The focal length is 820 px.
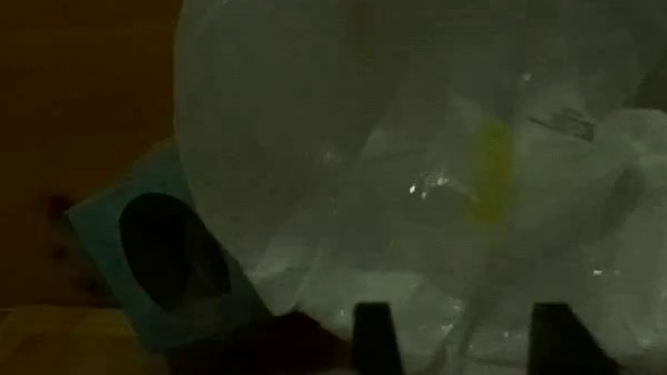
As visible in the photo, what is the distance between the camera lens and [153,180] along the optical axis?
1.590 feet

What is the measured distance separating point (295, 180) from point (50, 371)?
0.398 m

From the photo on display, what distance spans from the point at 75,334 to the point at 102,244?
6.16 inches

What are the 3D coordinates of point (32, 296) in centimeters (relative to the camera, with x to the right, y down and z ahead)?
(-25.4, 9.2, 68.0)

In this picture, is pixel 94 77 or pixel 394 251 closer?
pixel 394 251

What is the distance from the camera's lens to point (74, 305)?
0.675 meters

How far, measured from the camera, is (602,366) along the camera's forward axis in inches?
5.42

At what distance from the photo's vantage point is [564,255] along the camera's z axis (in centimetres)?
26.3

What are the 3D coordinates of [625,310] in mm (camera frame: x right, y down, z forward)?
(88, 38, 249)

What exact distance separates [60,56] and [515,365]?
17.63 inches

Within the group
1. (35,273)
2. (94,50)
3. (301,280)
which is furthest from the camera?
(35,273)

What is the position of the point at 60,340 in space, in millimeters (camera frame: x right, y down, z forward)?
(-213, 120, 626)

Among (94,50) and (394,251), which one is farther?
(94,50)

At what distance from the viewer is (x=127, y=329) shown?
0.630 metres

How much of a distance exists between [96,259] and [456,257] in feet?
1.048

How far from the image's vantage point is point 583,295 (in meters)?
0.257

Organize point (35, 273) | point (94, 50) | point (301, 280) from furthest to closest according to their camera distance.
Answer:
point (35, 273)
point (94, 50)
point (301, 280)

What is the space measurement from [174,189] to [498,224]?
0.260 m

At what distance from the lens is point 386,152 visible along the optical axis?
0.279 m

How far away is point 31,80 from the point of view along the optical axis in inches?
23.61

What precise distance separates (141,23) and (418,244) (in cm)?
36.3

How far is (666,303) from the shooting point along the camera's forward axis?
0.244 meters

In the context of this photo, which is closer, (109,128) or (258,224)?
(258,224)
